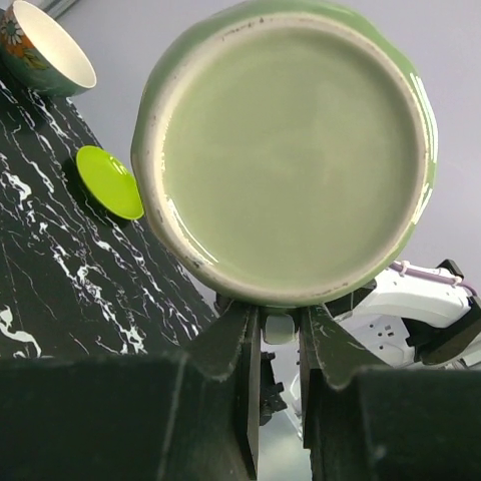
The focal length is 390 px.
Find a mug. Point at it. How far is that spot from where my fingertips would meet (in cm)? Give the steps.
Where the fingertips would meet: pixel (282, 295), depth ≈ 14.9 cm
Mug: pixel (283, 147), depth ≈ 9.4 cm
Forward = object depth - fingertip depth = 9.4 - 14.9 = -5.5 cm
Right of the fingertips ≈ 0.1 cm
Down from the fingertips ≈ -4.2 cm
Total distance = √(forward² + right² + down²) = √((-5.5)² + 0.1² + (-4.2)²) = 6.9 cm
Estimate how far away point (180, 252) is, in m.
0.101
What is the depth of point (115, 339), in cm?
52.5
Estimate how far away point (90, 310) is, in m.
0.513
